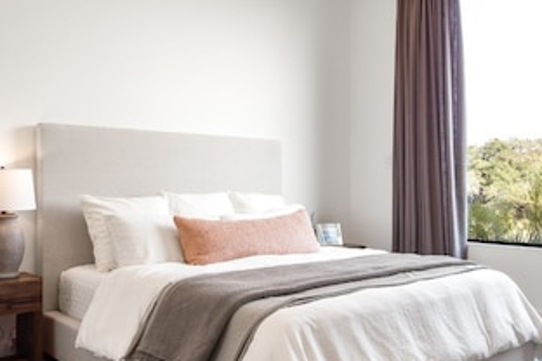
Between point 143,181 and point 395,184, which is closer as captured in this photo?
point 143,181

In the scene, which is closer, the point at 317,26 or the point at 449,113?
the point at 449,113

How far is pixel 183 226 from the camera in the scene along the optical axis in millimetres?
3155

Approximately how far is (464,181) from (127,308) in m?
2.85

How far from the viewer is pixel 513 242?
4.29 m

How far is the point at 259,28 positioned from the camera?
4.72 meters

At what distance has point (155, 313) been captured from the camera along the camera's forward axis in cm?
233

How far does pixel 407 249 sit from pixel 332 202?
909 mm

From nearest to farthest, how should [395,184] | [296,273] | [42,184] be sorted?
1. [296,273]
2. [42,184]
3. [395,184]

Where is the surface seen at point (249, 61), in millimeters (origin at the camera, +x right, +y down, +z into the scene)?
(-183, -961, 4639)

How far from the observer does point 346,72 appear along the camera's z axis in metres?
5.32

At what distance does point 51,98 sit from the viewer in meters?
3.49

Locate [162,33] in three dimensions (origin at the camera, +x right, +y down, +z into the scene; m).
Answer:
(-0.78, -1.05, 4.08)

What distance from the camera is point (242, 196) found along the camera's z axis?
3.91 meters

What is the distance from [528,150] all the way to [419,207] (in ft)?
2.94

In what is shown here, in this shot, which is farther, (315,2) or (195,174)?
(315,2)

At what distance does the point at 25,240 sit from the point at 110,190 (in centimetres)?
61

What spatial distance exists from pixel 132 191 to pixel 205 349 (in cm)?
192

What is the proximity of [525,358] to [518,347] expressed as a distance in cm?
12

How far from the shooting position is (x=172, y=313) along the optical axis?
7.37 ft

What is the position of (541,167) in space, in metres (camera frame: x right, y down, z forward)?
(1.99, -0.09, 4.24)

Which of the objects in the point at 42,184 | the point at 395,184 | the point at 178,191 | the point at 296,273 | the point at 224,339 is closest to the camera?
the point at 224,339

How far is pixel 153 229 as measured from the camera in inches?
125
